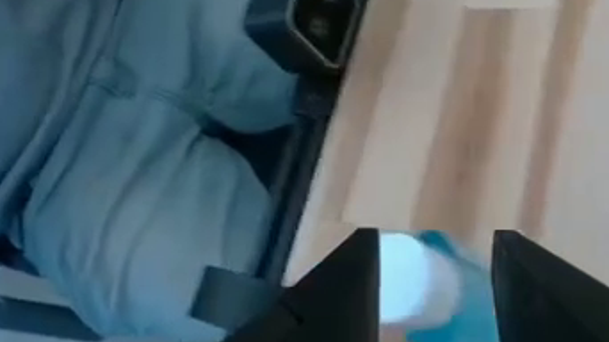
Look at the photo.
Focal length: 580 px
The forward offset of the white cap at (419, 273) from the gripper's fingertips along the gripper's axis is 0.028 meters.
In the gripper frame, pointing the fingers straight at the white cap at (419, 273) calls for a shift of 0.001 meters to the left and 0.023 meters down.
